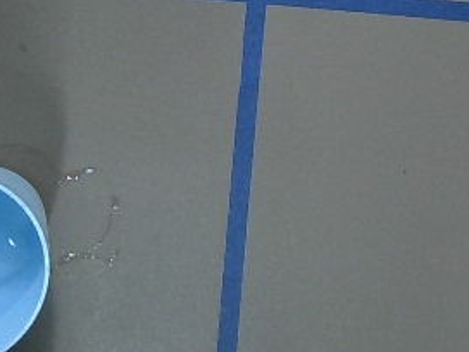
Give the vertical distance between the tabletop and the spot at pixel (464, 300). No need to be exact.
Roughly 0 inches
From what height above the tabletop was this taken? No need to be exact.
Roughly 16 inches
